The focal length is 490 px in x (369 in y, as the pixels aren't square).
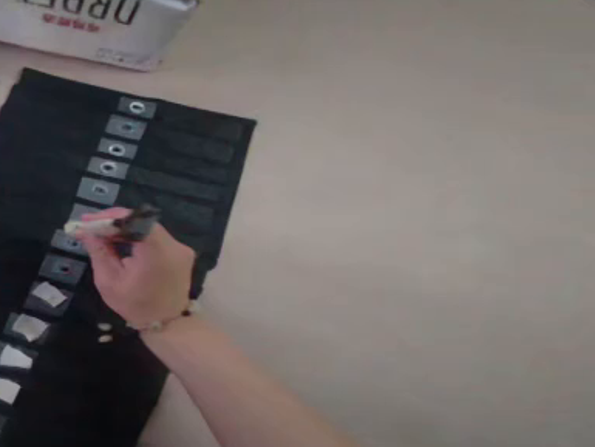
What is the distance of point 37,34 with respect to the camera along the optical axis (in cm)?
44.3

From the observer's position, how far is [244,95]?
0.59 metres

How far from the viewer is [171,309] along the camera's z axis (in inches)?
14.72

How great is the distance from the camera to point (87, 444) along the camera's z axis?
39.4 centimetres

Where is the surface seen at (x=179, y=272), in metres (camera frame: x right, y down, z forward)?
(-0.081, 0.048, 0.374)

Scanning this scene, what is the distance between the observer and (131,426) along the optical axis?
1.380 feet

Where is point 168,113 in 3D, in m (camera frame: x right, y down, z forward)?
(-0.128, -0.161, 0.535)

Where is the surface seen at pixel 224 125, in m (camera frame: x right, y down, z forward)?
(-0.073, -0.145, 0.566)

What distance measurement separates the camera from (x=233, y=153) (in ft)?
1.83

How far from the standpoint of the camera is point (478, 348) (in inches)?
24.88

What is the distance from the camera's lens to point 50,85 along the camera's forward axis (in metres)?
0.47

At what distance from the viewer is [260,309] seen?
0.52 meters
